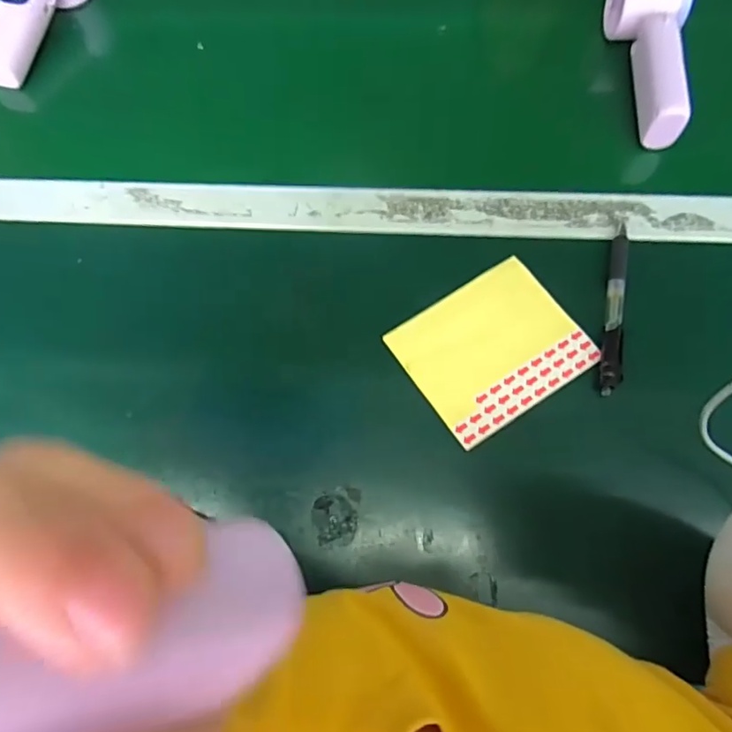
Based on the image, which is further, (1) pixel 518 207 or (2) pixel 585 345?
(1) pixel 518 207

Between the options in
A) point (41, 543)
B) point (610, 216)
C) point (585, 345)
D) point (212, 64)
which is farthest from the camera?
point (212, 64)

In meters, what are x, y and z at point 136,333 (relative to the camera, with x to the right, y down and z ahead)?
(-0.324, -0.046, 0.741)

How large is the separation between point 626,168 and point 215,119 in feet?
1.400

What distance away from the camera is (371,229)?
424 mm

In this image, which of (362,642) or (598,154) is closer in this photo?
(362,642)

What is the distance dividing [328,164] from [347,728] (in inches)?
22.72

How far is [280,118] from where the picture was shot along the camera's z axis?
60.7cm

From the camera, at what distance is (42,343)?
0.687 meters

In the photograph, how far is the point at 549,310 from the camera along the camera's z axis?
391 millimetres

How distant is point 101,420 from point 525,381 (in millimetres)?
658

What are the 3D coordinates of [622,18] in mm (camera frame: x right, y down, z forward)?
(219, -298, 458)

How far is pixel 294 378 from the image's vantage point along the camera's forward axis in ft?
2.327

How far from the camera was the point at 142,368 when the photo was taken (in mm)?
767

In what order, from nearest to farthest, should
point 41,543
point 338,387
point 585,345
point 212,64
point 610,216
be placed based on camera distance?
1. point 41,543
2. point 585,345
3. point 610,216
4. point 212,64
5. point 338,387

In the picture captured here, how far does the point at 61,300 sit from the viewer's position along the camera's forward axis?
2.226 feet

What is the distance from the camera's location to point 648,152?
44.8 cm

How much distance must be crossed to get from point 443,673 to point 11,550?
8.22 inches

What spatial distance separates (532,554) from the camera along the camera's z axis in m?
0.478

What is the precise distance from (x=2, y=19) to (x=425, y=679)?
633 mm

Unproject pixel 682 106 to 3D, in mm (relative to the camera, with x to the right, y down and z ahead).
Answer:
(240, -197, 407)

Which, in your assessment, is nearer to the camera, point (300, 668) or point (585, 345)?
point (300, 668)

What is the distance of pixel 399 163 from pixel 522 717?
1.863 feet
